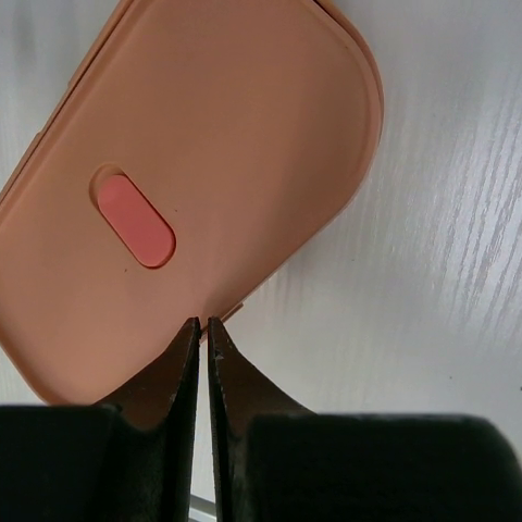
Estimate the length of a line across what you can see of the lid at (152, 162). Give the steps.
Physical size ≈ 10.6 cm
Edge pixels: (74, 76), (260, 282)
Size in the image = √((260 - 74)² + (282 - 76)²) = 278 px
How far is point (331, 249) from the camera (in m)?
0.188
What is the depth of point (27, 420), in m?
0.033
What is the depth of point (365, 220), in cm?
17.9
